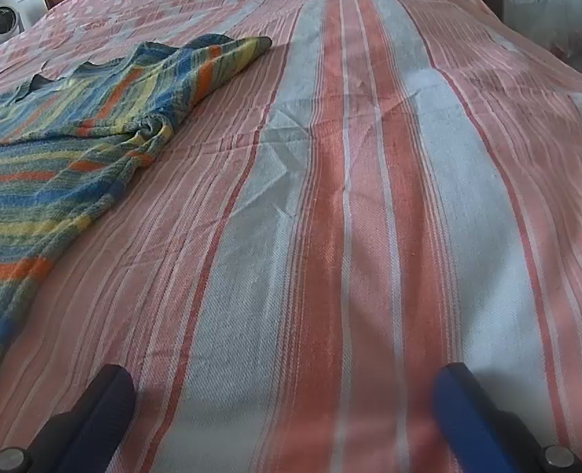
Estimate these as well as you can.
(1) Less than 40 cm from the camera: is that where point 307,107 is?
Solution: yes
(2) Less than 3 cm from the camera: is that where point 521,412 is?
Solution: no
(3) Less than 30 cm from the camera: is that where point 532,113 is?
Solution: yes
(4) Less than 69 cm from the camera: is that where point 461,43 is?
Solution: yes
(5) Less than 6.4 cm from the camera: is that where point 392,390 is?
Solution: no
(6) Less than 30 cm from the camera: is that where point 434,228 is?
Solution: yes
